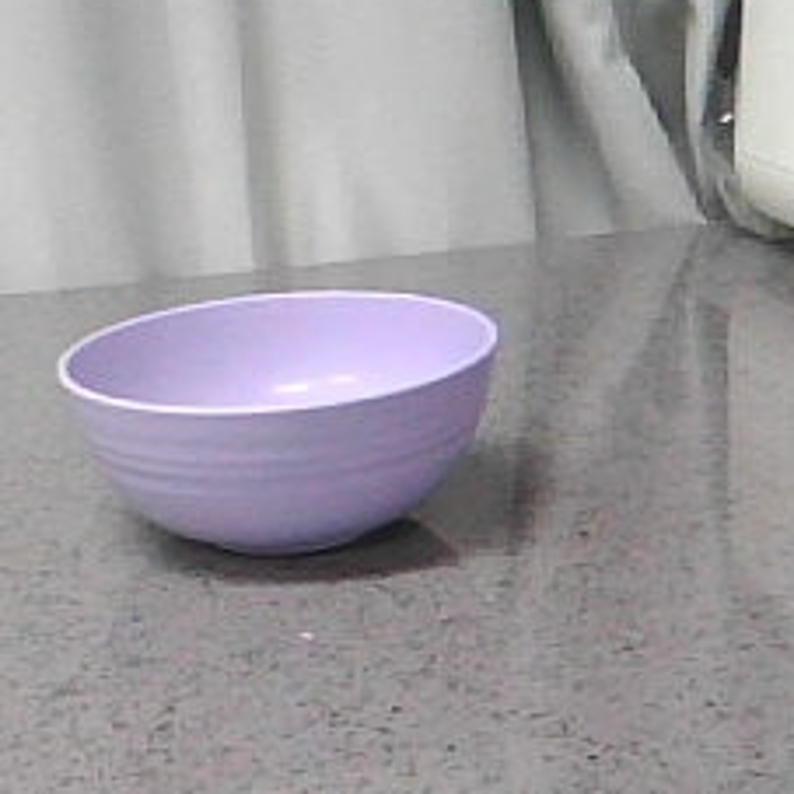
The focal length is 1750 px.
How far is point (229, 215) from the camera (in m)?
0.905
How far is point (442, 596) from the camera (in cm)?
48.8
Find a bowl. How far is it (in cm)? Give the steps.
Pixel: (271, 424)
Endpoints: (82, 423), (477, 423)
Size in pixels = 477 − 82 = 395 px
Real size ≈ 11.3 cm
Distance from the camera = focal length × real size ÷ size in pixels = 1750 × 11.3 ÷ 395 = 50.1 cm
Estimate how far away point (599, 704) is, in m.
0.420
